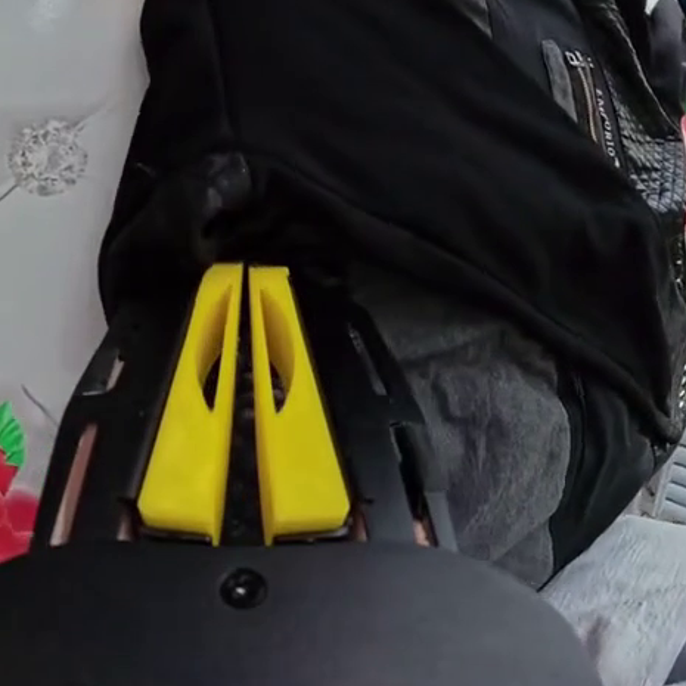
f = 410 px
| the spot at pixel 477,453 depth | 0.212 m |
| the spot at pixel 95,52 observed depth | 0.119 m |
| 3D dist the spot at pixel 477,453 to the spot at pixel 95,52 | 0.260 m |
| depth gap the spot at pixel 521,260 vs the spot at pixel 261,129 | 0.056 m |
